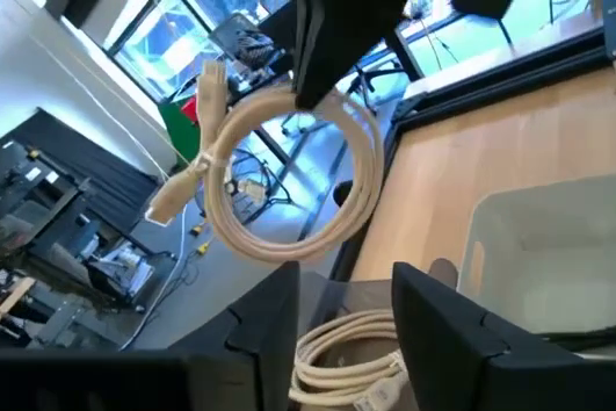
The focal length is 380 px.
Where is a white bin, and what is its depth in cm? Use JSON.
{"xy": [570, 253], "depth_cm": 34.4}
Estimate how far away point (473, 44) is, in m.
2.237
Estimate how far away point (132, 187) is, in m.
4.698
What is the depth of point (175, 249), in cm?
337.6
